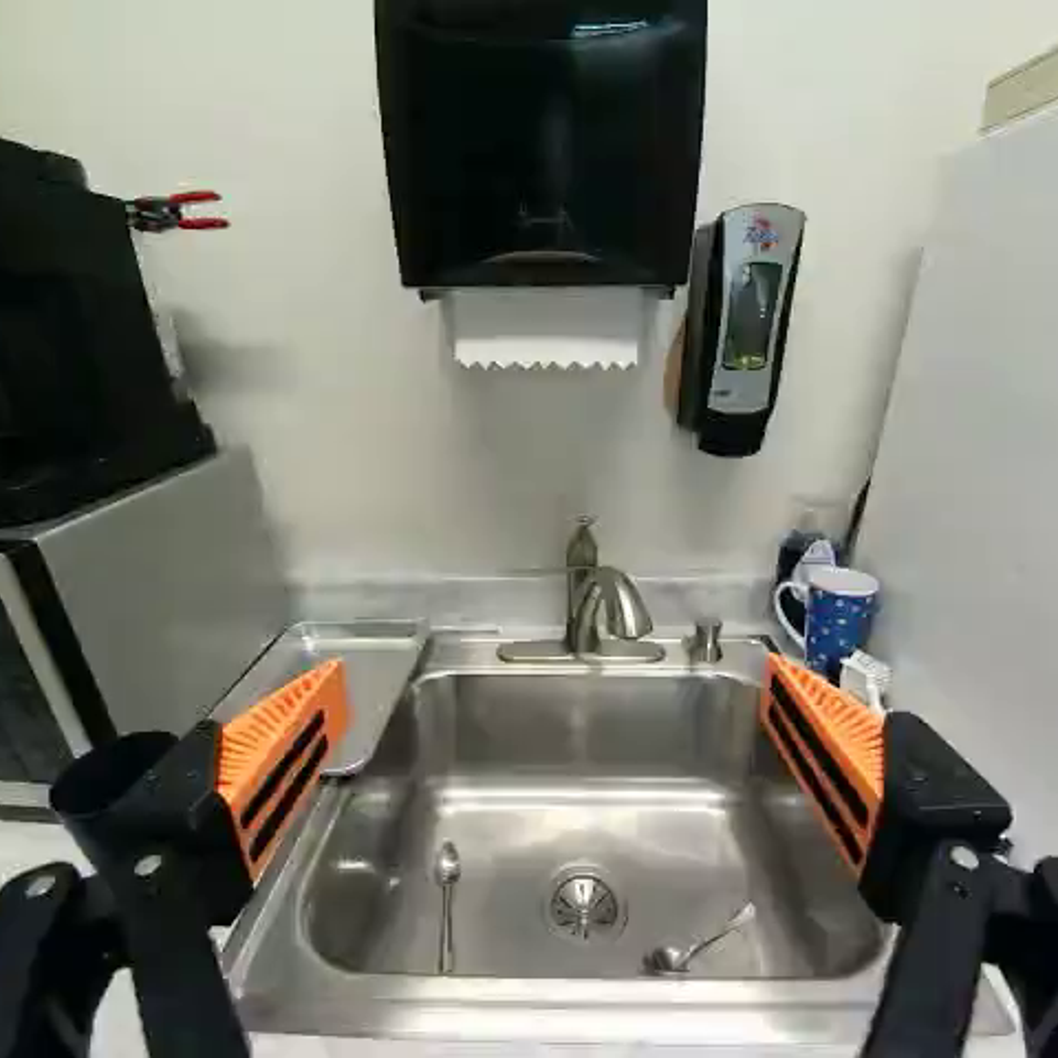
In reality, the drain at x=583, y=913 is 9.7 centimeters wide.
